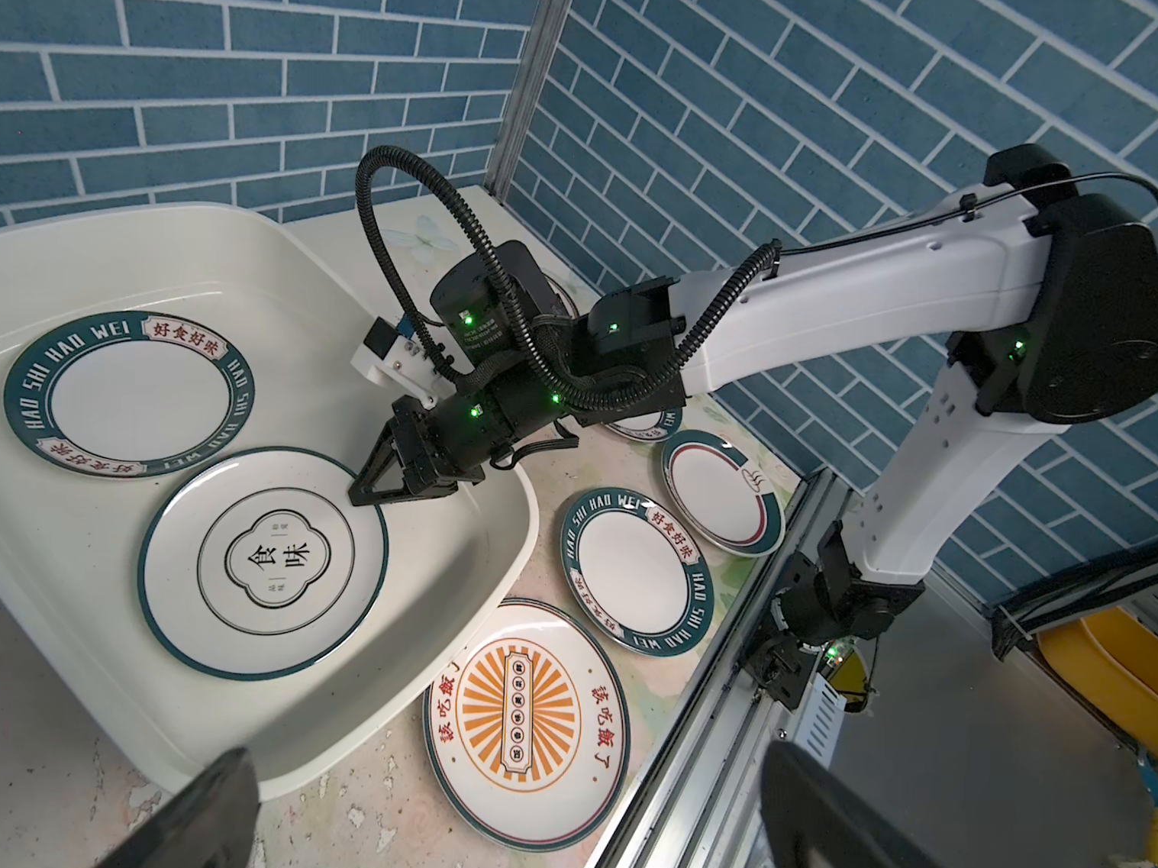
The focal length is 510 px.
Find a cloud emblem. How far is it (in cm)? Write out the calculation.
Location: (279, 556)
Edge pixels: (249, 529), (306, 586)
Apparent size = √((306 - 249)² + (586 - 529)²) = 81 px
True size ≈ 6.5 cm
Distance = focal length × true size / apparent size = 510 × 6.5 / 81 = 40.9 cm
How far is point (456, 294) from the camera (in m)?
0.318
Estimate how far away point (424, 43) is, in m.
0.667
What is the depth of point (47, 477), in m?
0.392
